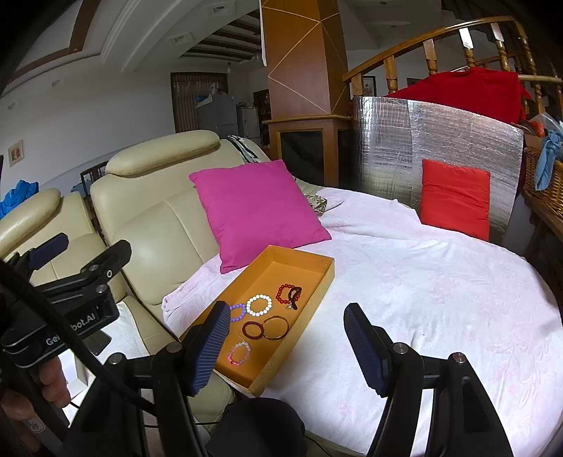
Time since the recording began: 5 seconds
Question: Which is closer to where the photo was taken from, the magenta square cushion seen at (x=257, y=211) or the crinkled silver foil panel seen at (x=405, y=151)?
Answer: magenta square cushion

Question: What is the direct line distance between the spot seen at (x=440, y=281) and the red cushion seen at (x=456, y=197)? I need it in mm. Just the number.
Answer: 583

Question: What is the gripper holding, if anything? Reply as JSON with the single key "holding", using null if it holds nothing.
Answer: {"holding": null}

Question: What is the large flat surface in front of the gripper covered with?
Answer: A white sheet

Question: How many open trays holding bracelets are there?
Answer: One tray

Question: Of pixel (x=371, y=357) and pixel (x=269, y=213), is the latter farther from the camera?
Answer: yes

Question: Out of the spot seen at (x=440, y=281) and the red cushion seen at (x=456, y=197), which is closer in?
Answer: spot seen at (x=440, y=281)

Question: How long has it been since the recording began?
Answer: It has been 5 seconds since the recording began.

